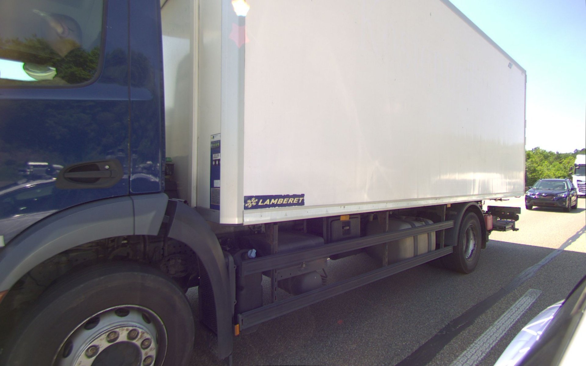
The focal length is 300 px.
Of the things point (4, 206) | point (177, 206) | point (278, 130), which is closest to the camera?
point (4, 206)

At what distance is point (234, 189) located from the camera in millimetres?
2223

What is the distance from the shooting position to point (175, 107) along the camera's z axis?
2.18 m

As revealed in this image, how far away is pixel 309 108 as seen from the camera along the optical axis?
2.57 m

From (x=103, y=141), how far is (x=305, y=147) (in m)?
1.45

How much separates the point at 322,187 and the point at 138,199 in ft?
4.83

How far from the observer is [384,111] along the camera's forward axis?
10.7ft

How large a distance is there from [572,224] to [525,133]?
21.3 feet

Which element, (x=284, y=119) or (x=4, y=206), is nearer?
(x=4, y=206)

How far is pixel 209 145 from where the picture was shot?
2479 millimetres

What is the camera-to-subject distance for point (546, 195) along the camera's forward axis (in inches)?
615

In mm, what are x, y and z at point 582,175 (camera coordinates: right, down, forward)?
(27183, -393, 28033)

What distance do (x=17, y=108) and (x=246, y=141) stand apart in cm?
124

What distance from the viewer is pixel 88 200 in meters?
1.66

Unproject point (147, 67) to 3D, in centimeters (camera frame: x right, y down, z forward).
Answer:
(-87, -66, 186)

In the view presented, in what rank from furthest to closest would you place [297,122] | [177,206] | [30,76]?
[177,206]
[297,122]
[30,76]

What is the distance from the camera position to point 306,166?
2.54 m

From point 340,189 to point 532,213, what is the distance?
1582cm

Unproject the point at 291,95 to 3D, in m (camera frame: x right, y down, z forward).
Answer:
(0.01, -0.65, 2.44)

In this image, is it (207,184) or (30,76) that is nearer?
(30,76)

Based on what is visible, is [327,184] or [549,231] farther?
[549,231]

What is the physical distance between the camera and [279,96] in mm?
2318

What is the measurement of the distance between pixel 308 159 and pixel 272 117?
46 centimetres
